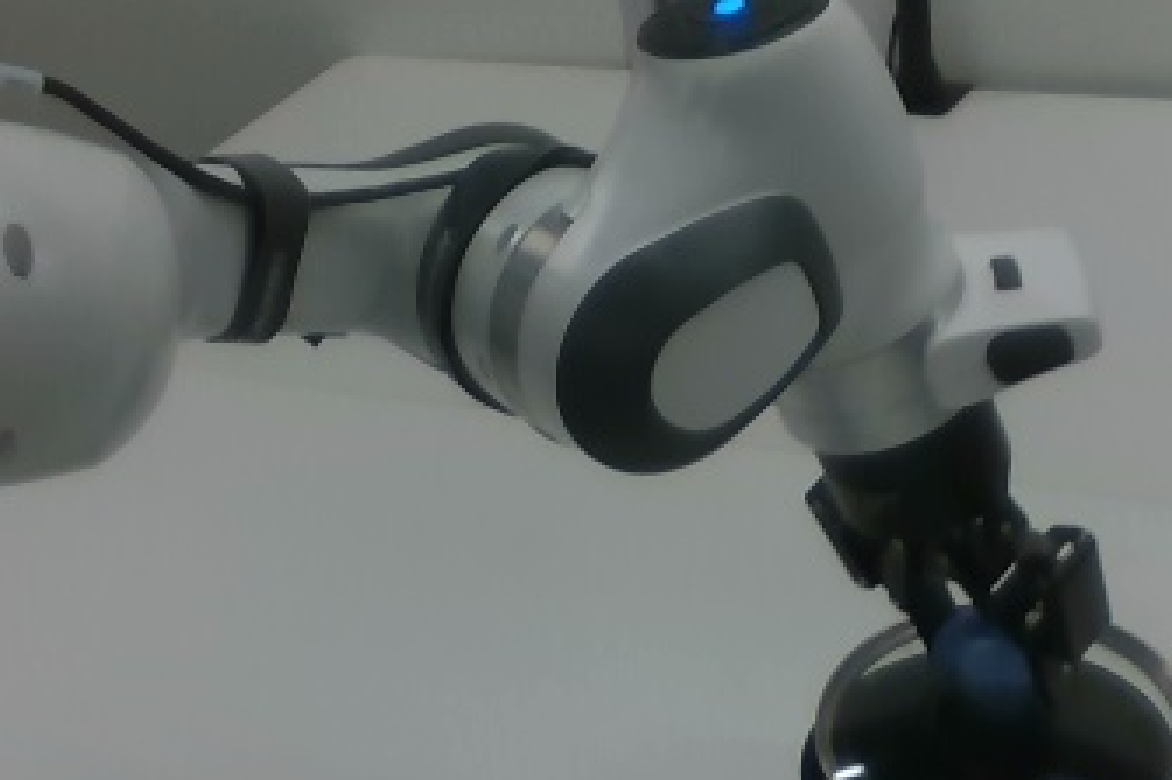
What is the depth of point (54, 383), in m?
0.59
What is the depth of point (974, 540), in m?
0.86
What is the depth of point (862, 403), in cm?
79.6
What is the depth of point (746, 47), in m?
0.71
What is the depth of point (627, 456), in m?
0.74
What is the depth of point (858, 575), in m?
0.95
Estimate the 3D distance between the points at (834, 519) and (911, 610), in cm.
5.7
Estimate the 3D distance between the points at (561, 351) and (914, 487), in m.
0.18
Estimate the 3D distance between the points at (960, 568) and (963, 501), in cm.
4.2
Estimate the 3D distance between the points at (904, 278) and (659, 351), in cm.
11.6
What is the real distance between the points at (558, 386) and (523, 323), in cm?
2.7
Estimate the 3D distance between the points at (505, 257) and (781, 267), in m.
0.10
